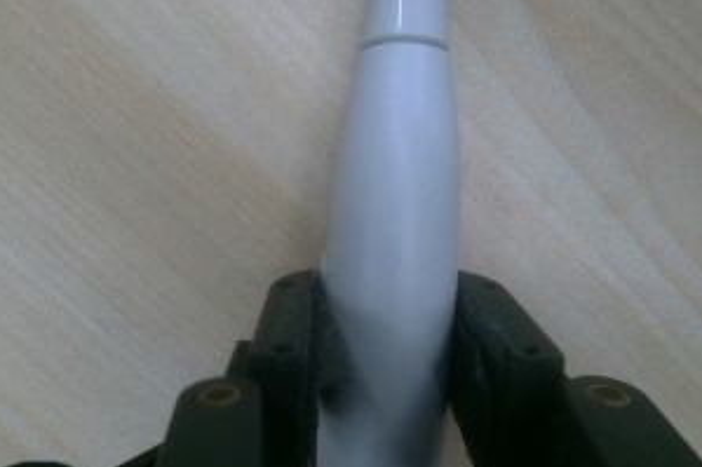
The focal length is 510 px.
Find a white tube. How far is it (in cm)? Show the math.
Pixel: (388, 264)
Endpoints: (322, 275), (456, 278)
Size in the image = sqrt((456 - 322)^2 + (278 - 275)^2) = 134 px
Actual size: about 2.3 cm
Depth = focal length * actual size / size in the image = 510 * 2.3 / 134 = 8.8 cm
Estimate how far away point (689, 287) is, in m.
0.113
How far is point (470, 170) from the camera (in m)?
0.110
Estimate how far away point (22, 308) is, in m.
0.116
